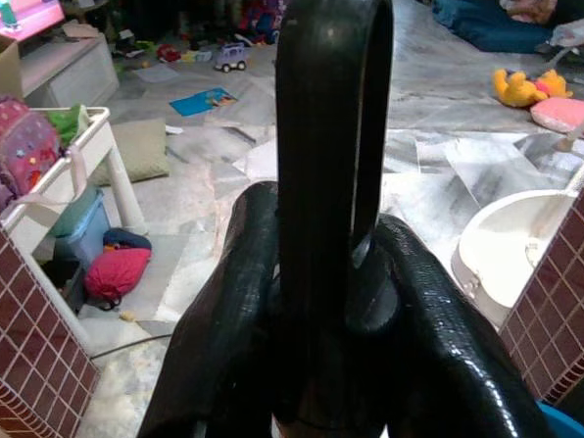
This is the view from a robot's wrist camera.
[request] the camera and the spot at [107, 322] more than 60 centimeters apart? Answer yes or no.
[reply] Yes.
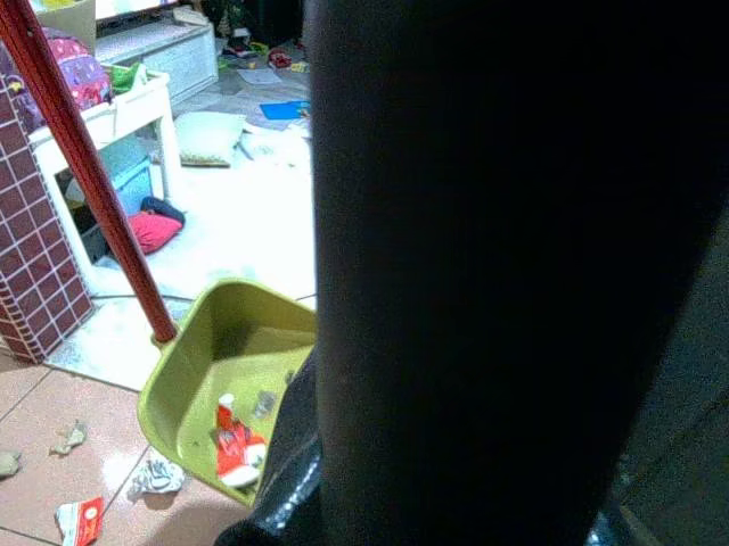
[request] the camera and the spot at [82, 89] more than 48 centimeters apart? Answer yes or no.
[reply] Yes.
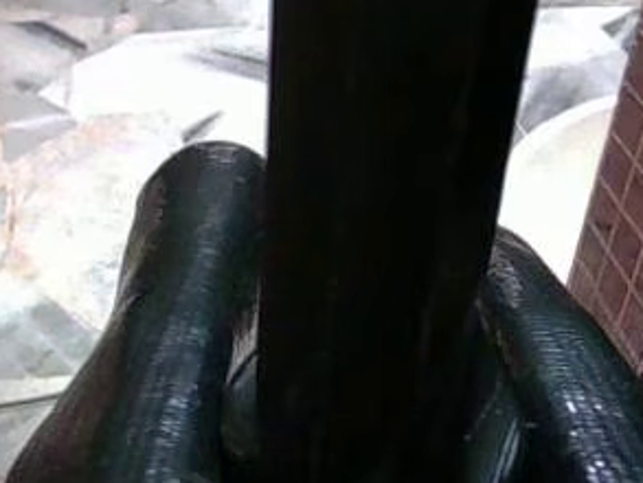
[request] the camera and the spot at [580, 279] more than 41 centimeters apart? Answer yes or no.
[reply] Yes.
